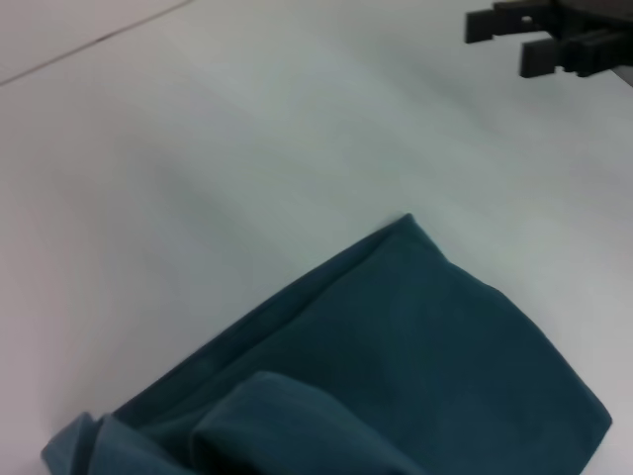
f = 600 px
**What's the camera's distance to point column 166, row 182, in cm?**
45.4

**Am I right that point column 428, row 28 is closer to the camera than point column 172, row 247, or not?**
No.

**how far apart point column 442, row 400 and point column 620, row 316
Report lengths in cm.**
20.4

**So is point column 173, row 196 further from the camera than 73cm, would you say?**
No.

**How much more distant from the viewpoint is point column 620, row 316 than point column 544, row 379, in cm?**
7.7

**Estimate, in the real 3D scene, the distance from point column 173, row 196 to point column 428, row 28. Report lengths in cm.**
36.7

